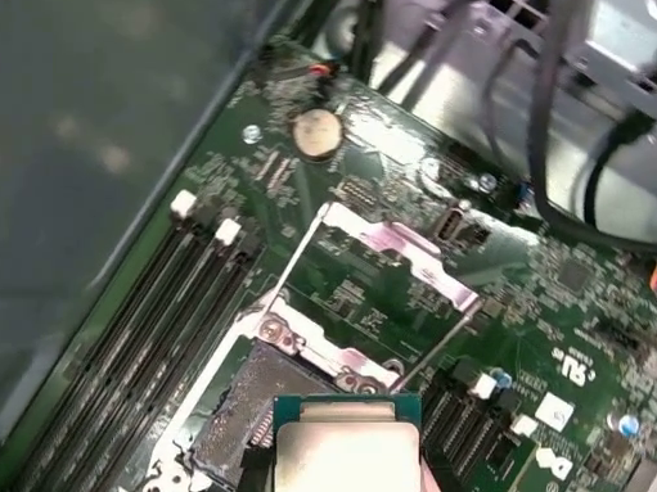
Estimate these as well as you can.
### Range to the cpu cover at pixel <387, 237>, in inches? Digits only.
8.4

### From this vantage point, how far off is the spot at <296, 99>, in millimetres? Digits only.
218

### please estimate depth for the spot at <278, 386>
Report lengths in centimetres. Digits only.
20.4

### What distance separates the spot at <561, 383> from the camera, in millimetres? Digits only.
212

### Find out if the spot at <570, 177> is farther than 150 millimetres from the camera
Yes.

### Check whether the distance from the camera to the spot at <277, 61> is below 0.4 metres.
Yes.

